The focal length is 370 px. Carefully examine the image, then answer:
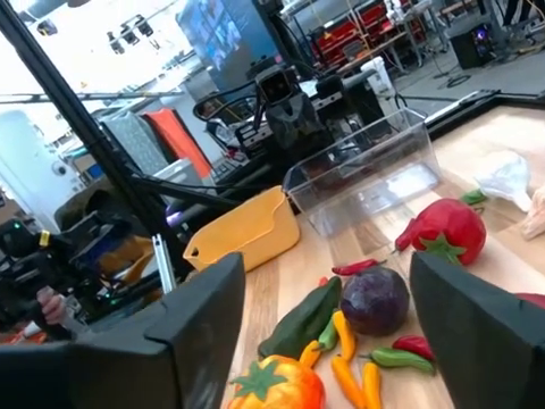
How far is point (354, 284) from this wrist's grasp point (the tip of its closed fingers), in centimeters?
23.5

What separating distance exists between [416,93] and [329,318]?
433.8 centimetres

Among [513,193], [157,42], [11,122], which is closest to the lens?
[513,193]

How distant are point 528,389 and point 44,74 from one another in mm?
835

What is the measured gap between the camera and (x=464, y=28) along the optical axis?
3.999 metres

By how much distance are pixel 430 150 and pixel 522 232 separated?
0.216 m

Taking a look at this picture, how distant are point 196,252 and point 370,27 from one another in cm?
463.4

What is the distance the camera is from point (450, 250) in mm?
333

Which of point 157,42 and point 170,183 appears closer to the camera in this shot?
point 170,183

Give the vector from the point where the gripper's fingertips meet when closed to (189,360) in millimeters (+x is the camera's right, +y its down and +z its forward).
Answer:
(-32, 8, -43)

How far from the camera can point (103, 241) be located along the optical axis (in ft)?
3.433

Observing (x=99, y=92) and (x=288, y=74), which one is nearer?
(x=288, y=74)

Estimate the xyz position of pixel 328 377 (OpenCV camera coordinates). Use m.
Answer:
(0.049, 0.149, 0.313)

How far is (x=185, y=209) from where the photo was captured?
102.9cm

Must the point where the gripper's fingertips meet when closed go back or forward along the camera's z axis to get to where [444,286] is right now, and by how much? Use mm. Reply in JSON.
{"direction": "back", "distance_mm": 25}

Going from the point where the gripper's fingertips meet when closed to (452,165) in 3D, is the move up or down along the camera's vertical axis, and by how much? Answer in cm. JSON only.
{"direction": "up", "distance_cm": 7.8}

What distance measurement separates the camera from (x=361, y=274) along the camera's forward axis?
0.337 m

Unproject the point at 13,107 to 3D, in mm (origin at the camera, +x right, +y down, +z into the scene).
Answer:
(-2651, -995, 3907)

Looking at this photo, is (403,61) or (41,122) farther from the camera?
(403,61)

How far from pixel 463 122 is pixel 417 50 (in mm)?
4532

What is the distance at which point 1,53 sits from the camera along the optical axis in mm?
3851

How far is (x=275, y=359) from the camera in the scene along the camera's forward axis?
29.8cm

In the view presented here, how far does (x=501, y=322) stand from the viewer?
0.209ft

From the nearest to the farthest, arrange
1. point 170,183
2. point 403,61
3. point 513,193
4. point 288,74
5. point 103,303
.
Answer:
point 513,193 → point 288,74 → point 170,183 → point 103,303 → point 403,61

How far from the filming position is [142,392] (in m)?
0.051

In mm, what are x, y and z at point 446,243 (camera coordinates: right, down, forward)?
(162, 36, 333)

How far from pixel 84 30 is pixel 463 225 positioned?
16.244ft
